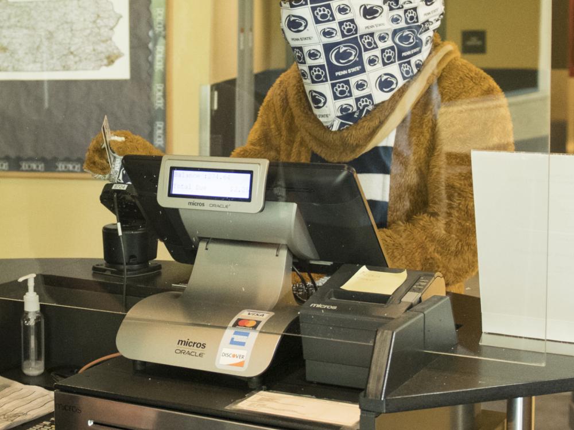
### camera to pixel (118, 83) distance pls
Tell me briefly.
Looks like 1.75 metres.

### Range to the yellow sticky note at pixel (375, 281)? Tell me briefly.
1.48 metres or so.

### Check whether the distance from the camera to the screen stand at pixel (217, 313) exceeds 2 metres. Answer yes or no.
no

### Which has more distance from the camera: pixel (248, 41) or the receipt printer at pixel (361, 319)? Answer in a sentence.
It would be pixel (248, 41).

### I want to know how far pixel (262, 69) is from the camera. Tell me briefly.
Looks like 1.66 metres.

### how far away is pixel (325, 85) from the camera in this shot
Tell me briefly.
About 1.61 metres.

